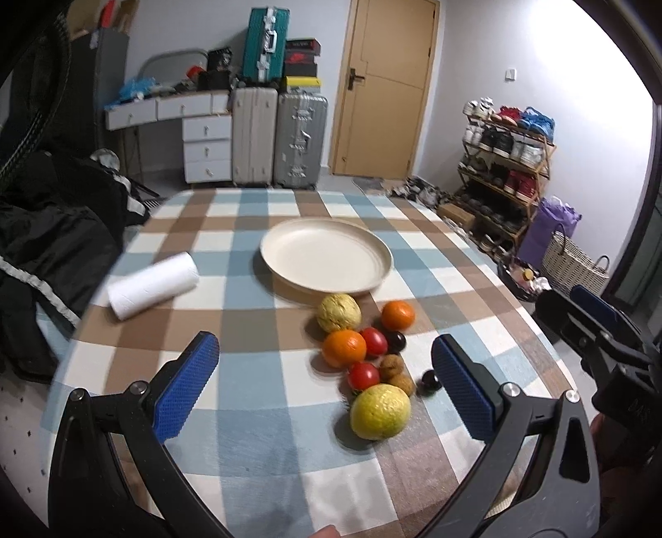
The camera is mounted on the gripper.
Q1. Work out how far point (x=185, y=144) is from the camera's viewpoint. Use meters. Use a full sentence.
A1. The image puts point (x=185, y=144) at a depth of 1.43 m.

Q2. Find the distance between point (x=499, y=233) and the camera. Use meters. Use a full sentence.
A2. The image puts point (x=499, y=233) at a depth of 1.39 m.

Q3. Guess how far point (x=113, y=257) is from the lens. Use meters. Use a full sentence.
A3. The distance between the lens and point (x=113, y=257) is 0.46 m.

